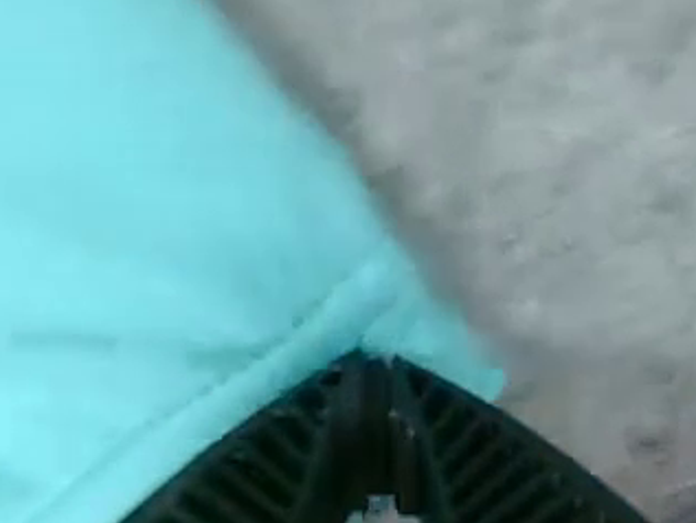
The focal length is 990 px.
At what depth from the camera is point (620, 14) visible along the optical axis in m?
0.119

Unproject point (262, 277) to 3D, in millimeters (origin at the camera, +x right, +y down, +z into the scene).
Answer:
(-11, 2, 130)

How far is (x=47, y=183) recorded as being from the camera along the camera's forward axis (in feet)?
0.410

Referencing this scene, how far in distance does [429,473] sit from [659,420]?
0.046 m

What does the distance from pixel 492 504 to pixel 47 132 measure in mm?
67

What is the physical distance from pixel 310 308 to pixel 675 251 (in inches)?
1.93

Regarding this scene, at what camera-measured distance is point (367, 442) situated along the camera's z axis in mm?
124

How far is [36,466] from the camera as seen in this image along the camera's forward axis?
0.138m

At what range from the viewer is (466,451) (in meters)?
0.110

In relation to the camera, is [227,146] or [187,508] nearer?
[187,508]

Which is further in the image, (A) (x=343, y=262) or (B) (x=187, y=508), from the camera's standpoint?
(A) (x=343, y=262)

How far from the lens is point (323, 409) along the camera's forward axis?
0.119 m

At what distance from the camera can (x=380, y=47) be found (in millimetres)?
123

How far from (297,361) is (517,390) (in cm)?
3.1

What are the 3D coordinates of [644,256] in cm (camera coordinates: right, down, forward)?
(4.0, -0.1, 13.0)

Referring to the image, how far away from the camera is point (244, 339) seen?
0.133 metres

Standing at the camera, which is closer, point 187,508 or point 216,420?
point 187,508

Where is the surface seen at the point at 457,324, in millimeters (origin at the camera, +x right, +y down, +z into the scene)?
(15, 9, 135)

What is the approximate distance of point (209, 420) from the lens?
13.6 centimetres

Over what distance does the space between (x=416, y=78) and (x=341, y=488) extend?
51mm
